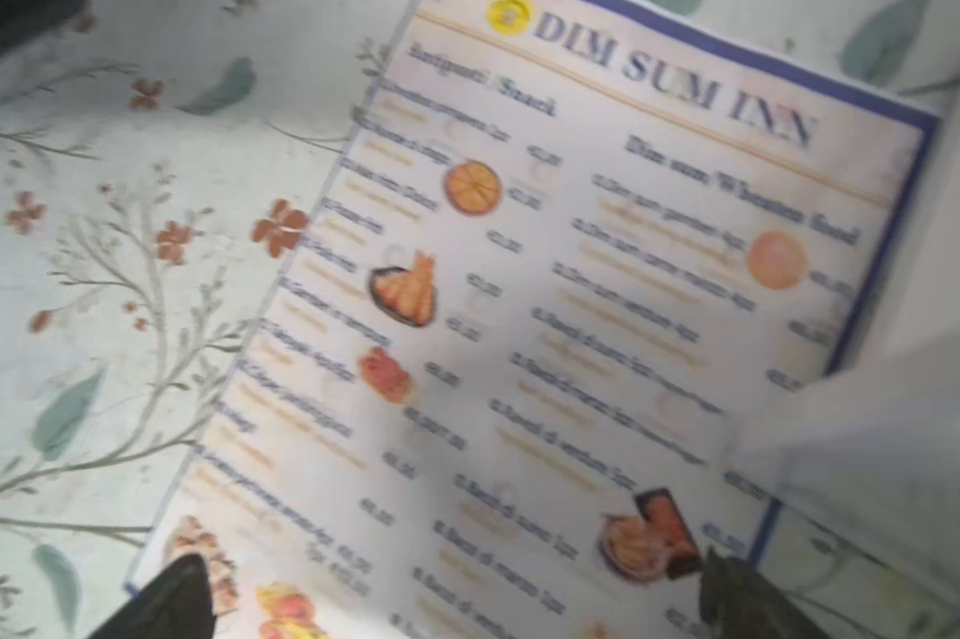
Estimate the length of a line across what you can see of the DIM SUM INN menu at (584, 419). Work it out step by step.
Physical size ≈ 13.6 cm
Edge pixels: (271, 291), (755, 489)
Size in the image = √((755 − 271)² + (489 − 291)²) = 523 px
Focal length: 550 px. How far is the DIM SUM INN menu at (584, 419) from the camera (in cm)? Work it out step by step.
Depth = focal length × physical size / size in the image = 550 × 13.6 / 523 = 14.3 cm
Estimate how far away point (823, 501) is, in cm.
11.8
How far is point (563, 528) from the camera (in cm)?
13.4
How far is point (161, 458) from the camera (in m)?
0.157
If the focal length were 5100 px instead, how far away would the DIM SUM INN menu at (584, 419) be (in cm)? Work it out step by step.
Depth = focal length × physical size / size in the image = 5100 × 13.6 / 523 = 132.6 cm
